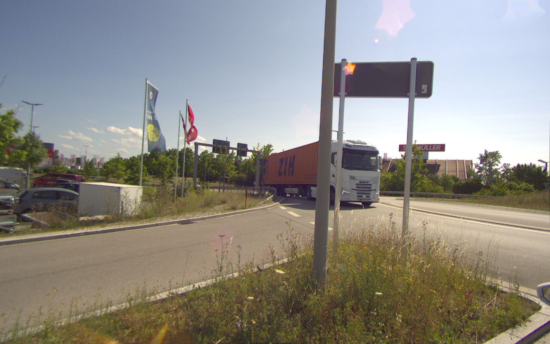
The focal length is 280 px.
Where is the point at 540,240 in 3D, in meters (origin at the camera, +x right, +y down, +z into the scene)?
(6.68, 1.61, 7.15)

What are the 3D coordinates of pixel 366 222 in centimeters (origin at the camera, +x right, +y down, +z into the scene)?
(289, 149, 912)

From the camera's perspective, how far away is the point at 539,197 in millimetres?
22442

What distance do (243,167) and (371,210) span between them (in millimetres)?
64460

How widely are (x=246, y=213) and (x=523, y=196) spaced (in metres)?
25.4

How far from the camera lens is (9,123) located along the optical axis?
27.4 feet

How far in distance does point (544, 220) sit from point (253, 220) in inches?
448

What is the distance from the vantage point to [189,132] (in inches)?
857

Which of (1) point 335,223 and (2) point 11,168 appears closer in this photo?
(1) point 335,223

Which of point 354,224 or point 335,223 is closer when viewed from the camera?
point 354,224

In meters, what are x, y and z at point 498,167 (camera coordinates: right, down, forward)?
(41.19, -1.18, 52.40)

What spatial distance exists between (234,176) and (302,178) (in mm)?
51736

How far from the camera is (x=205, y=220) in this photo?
29.4 ft

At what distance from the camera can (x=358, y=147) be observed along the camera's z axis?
16450 mm

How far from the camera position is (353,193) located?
52.7 ft

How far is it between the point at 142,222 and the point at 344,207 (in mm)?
9219

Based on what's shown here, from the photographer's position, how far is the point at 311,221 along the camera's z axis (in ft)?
29.6

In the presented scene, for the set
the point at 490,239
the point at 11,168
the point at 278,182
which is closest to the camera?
the point at 490,239

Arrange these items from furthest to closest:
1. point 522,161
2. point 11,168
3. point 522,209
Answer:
point 522,161 > point 11,168 > point 522,209

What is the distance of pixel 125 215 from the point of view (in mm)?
10597

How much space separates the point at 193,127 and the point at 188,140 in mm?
1194

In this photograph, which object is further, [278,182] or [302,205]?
[278,182]

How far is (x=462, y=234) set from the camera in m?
7.48
